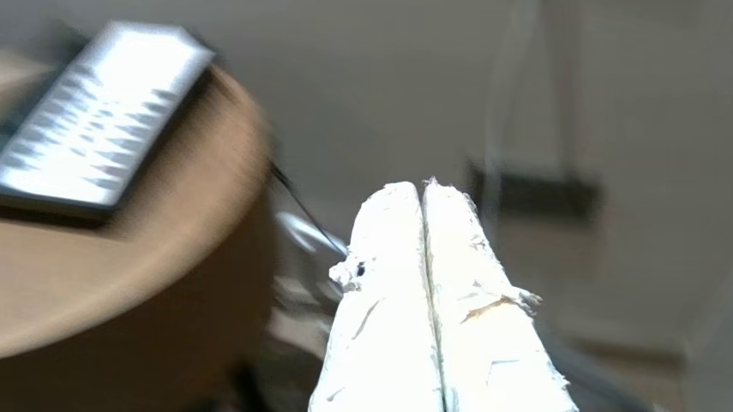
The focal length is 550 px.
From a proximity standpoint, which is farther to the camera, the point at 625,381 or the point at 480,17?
the point at 625,381

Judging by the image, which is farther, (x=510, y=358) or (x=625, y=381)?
(x=625, y=381)

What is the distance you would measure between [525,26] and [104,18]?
1.674 feet

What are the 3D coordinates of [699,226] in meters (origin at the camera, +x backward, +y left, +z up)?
(-0.739, -0.453, -0.028)

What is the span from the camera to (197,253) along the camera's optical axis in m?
0.387

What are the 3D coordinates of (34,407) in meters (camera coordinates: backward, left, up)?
(-0.370, 0.226, -0.137)

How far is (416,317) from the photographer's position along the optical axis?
8.4 cm

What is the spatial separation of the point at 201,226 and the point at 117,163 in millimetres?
82

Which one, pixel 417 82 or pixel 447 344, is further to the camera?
pixel 417 82

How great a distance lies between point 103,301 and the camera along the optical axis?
351 mm

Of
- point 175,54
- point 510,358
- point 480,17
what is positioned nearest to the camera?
point 510,358

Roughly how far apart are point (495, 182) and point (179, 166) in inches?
17.56

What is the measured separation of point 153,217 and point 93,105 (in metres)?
0.115

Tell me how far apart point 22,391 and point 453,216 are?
0.367 meters

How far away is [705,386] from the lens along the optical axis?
841 mm

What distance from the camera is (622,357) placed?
952mm

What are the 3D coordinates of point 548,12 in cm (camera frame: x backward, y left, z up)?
(-58.3, -19.0, 20.2)

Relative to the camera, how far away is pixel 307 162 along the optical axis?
2.654ft

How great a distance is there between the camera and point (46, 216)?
0.423 m

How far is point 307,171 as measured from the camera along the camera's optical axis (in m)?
0.820

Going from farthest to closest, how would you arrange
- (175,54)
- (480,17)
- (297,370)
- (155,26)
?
(297,370) → (155,26) → (480,17) → (175,54)

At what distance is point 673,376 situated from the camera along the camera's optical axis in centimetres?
92.8

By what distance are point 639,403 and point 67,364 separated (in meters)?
0.851
